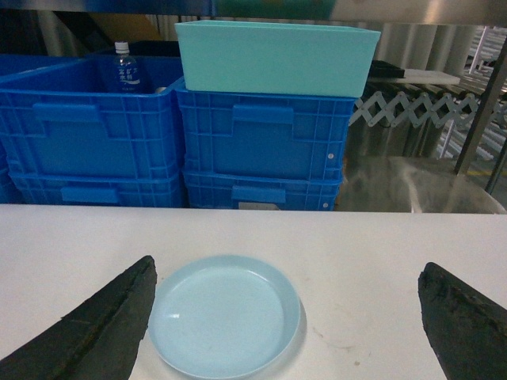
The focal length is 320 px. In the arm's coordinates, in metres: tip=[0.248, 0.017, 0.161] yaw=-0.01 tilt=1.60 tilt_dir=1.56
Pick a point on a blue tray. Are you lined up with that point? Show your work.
Blue tray: pixel (224, 317)
Going straight down, the gripper lands: below the image
Gap right in the image ≈ -0.051 m
Gap up in the image ≈ 0.193 m
Image right, in the arm's axes = (cos(yaw), sin(yaw)) = (cos(-0.01), sin(-0.01)) = (1.000, -0.010)
Image up, in the arm's axes = (-sin(yaw), cos(yaw)) = (0.010, 1.000)
Move = gap right · image right + gap up · image up = -0.051 · (1.000, -0.010) + 0.193 · (0.010, 1.000) = (-0.049, 0.194) m
Goal = tip + move = (0.248, 0.017) + (-0.049, 0.194) = (0.199, 0.211) m
Length of the move = √((-0.049)² + 0.194²) = 0.200 m
Lined up (within 0.02 m)? 0.200 ≥ 0.02, so no
